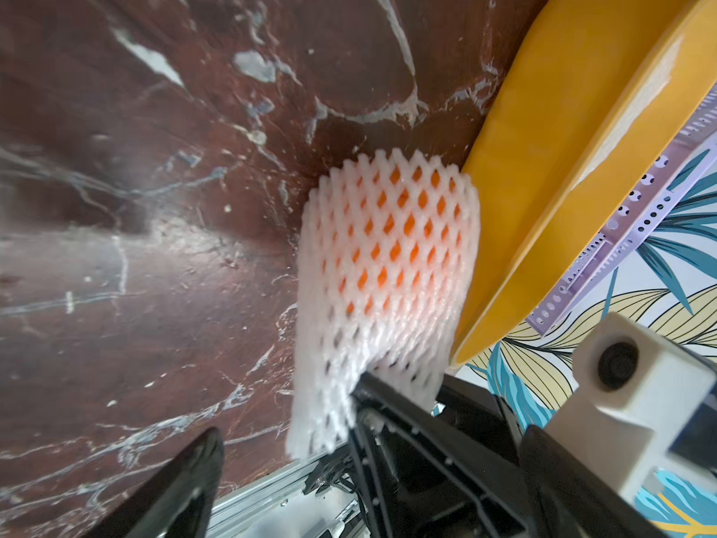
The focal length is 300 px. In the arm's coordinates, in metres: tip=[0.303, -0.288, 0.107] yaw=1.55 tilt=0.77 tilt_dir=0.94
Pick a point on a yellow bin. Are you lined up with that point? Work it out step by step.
Yellow bin: pixel (547, 187)
Where the gripper would land if lowered vertically: (253, 262)
Error right in the picture ≈ 0.131 m
Error up in the picture ≈ 0.016 m
Picture right, in the arm's axes = (cos(yaw), sin(yaw)) = (cos(1.55), sin(1.55)) = (0.021, 1.000)
Picture up, in the arm's axes = (-sin(yaw), cos(yaw)) = (-1.000, 0.021)
Move = error right * picture right + error up * picture up = 0.131 * (0.021, 1.000) + 0.016 * (-1.000, 0.021) = (-0.013, 0.131) m
New position = tip + move = (0.303, -0.288) + (-0.013, 0.131) = (0.290, -0.157) m
Distance to move = sqrt((-0.013)^2 + 0.131^2) = 0.132 m
Lined up (within 0.02 m)? 0.132 >= 0.02, so no
